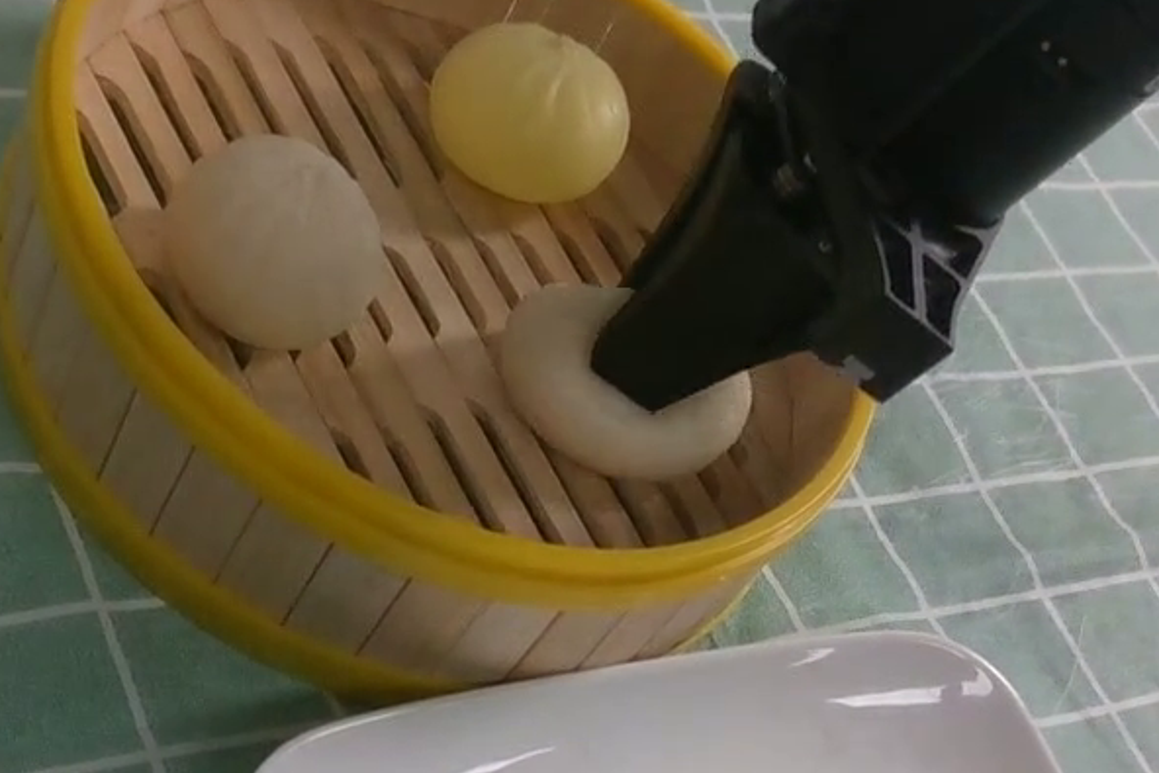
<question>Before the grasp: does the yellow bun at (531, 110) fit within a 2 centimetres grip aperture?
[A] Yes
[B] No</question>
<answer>B</answer>
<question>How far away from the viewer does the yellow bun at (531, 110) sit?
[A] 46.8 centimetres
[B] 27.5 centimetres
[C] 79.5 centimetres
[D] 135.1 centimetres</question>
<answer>A</answer>
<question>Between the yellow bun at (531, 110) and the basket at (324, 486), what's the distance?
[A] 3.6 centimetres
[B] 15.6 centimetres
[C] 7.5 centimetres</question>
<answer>B</answer>
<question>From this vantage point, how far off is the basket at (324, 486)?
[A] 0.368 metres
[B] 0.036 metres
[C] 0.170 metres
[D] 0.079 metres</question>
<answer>A</answer>
